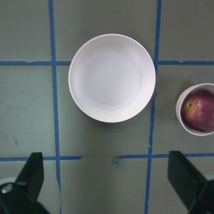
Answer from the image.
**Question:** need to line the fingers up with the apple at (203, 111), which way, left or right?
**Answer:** right

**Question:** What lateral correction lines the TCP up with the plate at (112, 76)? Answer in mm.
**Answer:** right: 33 millimetres

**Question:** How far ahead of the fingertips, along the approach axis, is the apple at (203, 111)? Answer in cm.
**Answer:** 30.1 centimetres

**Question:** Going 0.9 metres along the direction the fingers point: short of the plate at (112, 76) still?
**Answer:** no

